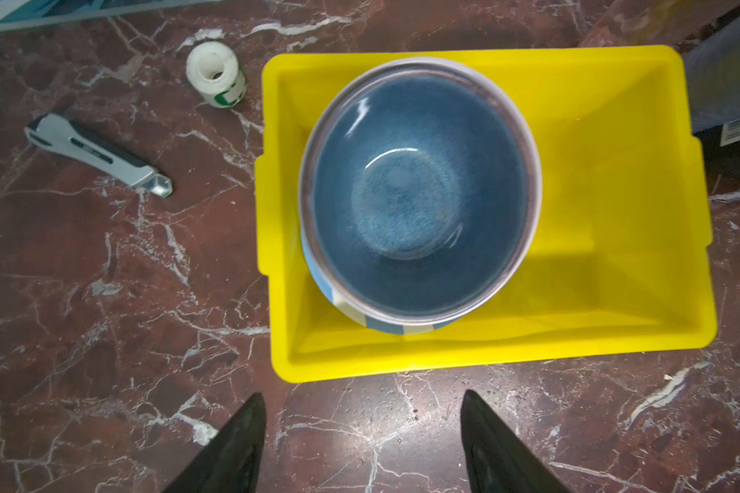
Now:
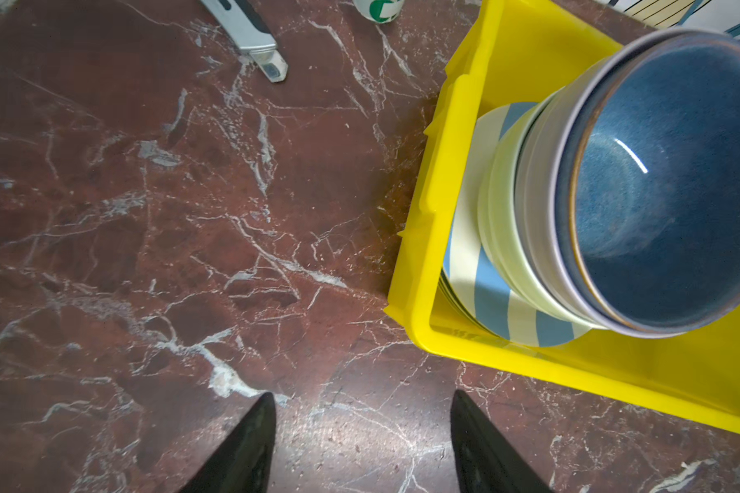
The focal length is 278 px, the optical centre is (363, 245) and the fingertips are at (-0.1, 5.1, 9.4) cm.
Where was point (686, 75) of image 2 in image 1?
[403, 94]
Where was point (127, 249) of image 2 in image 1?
[107, 364]
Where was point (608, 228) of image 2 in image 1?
[436, 218]
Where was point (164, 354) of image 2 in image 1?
[156, 428]
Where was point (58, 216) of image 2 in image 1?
[58, 358]
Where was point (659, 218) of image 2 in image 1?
[470, 196]
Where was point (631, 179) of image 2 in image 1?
[440, 169]
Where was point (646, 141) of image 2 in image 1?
[431, 137]
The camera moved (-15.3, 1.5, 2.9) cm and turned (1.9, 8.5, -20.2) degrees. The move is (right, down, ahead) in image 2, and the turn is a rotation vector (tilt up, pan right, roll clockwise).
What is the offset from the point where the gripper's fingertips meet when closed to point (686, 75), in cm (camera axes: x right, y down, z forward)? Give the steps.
Match in image 1: (403, 94)
Lens distortion: small
Corrected for the turn = (403, 94) rotated by (-1.9, -8.5, 20.2) degrees = (408, 124)
Parallax in x = 408 - 686 = -278 px
Pixels from centre = 408 - 363 = 45 px
Depth = (focal length * move right - pixels from centre * move ahead) / parallax = (278 * (-15.3) - 45 * 2.9) / (-278) = (-4253.4 - 130.5) / (-278) = -4383.9 / (-278) = 15.8 cm
Right of the camera: about 18.5 cm
Down from the camera: about -9.1 cm
Offset = (right, down, depth) - fingertips = (18.5, -9.1, 15.8) - (-0.1, 5.1, 9.4) = (18.6, -14.2, 6.4) cm
Between the fingers? no
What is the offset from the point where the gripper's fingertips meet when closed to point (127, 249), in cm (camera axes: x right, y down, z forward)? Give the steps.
Match in image 1: (107, 364)
Lens distortion: small
Corrected for the turn = (107, 364) rotated by (-1.9, -8.5, 20.2) degrees = (-20, 275)
Parallax in x = -20 - 127 = -147 px
Pixels from centre = -20 - 363 = -383 px
Depth = (focal length * move right - pixels from centre * move ahead) / parallax = (278 * (-15.3) - (-383) * 2.9) / (-147) = (-4253.4 - (-1110.7)) / (-147) = -3142.7 / (-147) = 21.4 cm
Right of the camera = (x - centre x) * depth / focal length = (127 - 363) * 21.4 / 278 = -18.2 cm
Down from the camera = (y - centre y) * depth / focal length = (249 - 245) * 21.4 / 278 = 0.3 cm
Offset = (right, down, depth) - fingertips = (-18.2, 0.3, 21.4) - (-0.1, 5.1, 9.4) = (-18.1, -4.8, 12.0) cm
Between the fingers? no
